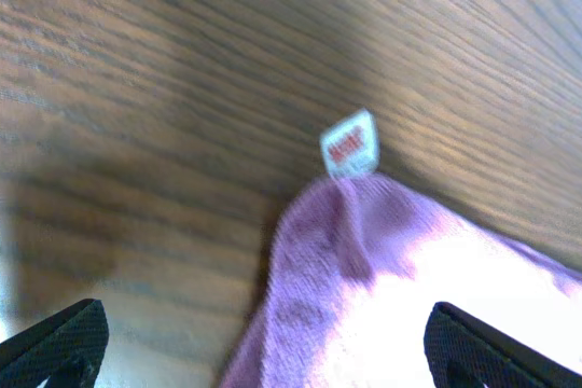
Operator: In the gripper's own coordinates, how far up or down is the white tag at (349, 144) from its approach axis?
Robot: 1.0 in up
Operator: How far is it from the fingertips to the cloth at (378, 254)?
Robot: 2.9 in
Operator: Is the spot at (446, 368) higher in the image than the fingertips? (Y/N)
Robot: N
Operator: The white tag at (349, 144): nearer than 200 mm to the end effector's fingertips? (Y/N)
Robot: Y
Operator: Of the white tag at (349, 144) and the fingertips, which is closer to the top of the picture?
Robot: the white tag at (349, 144)
